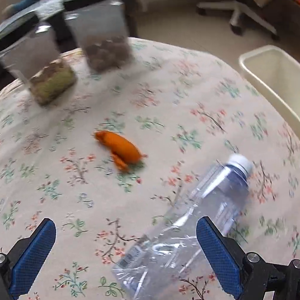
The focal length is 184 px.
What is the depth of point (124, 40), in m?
0.274
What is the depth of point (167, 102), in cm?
25.3
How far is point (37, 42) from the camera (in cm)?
20.9
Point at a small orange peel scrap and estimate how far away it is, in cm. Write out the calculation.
Pixel: (120, 149)
Endpoints: (106, 130), (132, 165)
Size in pixels = √((132 - 106)² + (165 - 130)²) = 44 px
Actual size ≈ 5.5 cm
Depth = focal length · actual size / size in pixels = 184 · 5.5 / 44 = 23.0 cm
